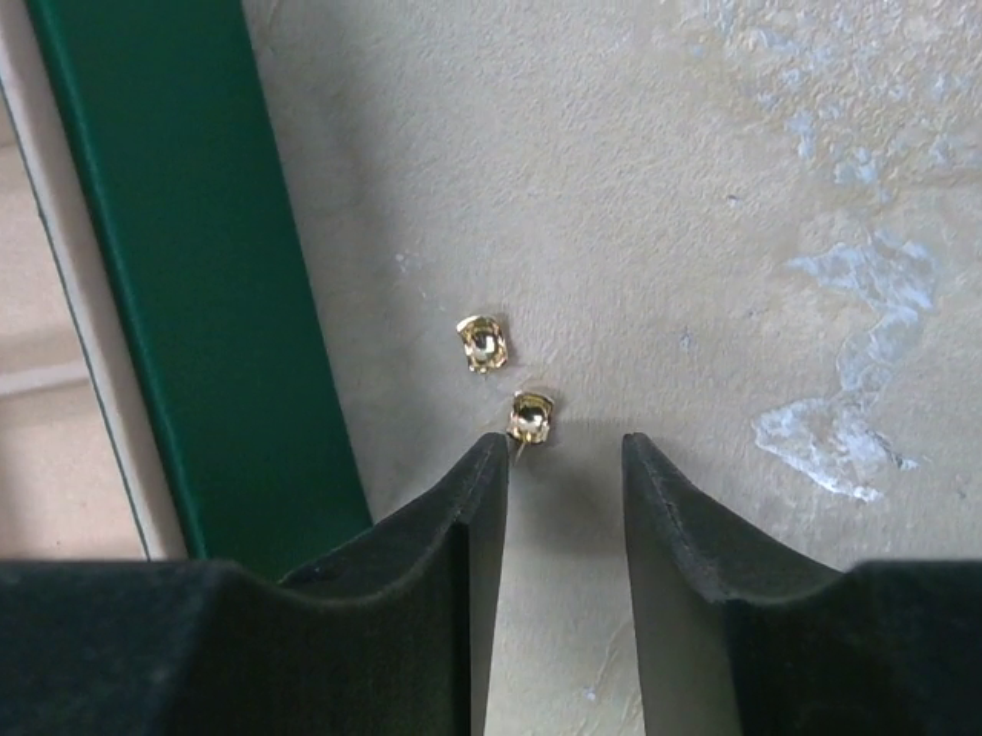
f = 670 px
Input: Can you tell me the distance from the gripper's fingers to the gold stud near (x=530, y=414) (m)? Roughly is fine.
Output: Roughly 0.01m
